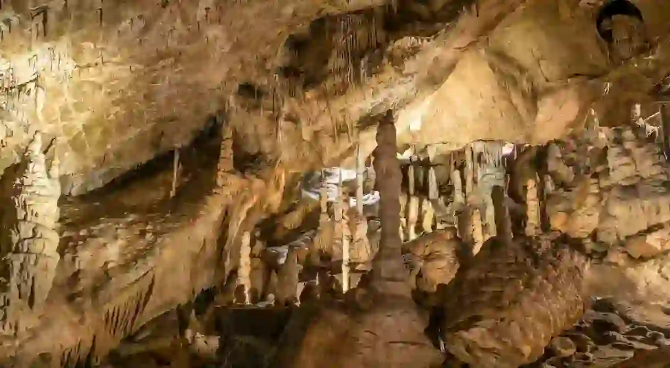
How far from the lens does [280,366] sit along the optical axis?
4941mm

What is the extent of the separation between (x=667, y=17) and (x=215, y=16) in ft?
17.7

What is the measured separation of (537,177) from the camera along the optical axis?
340 inches

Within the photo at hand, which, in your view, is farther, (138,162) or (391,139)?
(138,162)

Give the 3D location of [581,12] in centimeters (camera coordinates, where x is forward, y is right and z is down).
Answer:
(739, 307, -214)

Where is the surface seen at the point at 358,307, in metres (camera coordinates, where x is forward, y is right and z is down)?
(4.72, 0.19, 0.99)

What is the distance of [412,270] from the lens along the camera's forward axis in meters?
7.21

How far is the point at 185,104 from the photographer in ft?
23.9

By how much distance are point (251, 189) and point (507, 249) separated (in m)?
3.30

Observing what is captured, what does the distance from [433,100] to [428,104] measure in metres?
0.09

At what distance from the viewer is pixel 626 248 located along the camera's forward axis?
6828 millimetres

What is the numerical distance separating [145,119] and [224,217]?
153cm

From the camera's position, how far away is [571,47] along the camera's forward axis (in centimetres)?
780

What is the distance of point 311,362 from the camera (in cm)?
468

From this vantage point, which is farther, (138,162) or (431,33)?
(138,162)

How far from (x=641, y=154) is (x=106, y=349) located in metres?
6.72

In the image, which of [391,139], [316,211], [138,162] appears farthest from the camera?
[316,211]

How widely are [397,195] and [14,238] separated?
10.9 ft

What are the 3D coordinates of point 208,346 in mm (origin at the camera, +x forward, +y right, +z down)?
(6371, -1362, 1749)

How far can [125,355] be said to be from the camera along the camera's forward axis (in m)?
6.06

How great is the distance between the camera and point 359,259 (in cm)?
857

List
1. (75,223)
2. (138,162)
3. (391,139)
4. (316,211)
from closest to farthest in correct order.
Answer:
(391,139) → (75,223) → (138,162) → (316,211)

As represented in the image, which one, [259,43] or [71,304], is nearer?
[71,304]
